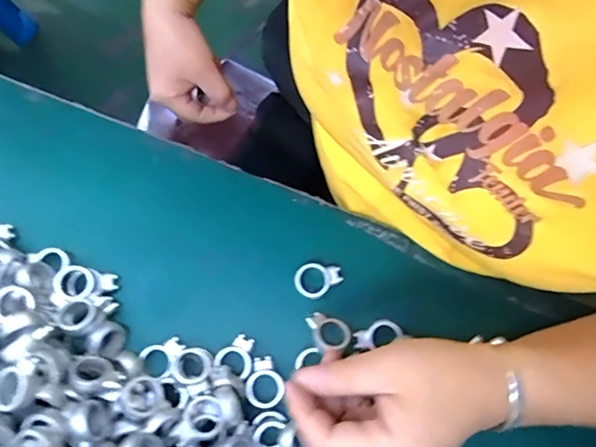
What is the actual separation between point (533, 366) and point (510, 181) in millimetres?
106

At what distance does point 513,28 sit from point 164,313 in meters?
0.288

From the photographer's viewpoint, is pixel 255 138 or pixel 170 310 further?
pixel 255 138

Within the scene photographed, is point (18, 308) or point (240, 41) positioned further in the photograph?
point (240, 41)

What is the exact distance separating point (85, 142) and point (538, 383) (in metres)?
0.373

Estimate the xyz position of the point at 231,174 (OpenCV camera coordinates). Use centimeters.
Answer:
(-5.5, -4.1, 37.8)

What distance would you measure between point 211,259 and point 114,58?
3.345 feet

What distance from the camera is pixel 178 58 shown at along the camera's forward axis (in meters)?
0.406

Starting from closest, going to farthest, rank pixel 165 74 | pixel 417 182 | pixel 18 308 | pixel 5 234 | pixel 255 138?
1. pixel 417 182
2. pixel 18 308
3. pixel 5 234
4. pixel 165 74
5. pixel 255 138

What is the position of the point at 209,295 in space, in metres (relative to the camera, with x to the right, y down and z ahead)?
(-0.068, 0.055, 0.348)

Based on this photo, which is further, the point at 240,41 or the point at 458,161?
the point at 240,41

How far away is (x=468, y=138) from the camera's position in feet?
0.759

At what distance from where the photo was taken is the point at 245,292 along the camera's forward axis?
347mm

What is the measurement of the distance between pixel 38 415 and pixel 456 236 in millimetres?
272

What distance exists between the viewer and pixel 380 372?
0.799 ft

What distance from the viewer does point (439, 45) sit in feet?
0.702

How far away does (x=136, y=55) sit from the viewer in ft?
3.886

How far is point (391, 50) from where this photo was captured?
0.231 m

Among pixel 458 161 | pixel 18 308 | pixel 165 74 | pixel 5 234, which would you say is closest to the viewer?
pixel 458 161

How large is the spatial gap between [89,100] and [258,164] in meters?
0.873

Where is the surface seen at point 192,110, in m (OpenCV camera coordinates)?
(-0.102, -0.110, 0.439)

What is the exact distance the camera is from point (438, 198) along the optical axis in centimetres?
25.8

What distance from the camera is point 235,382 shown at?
31.1 centimetres
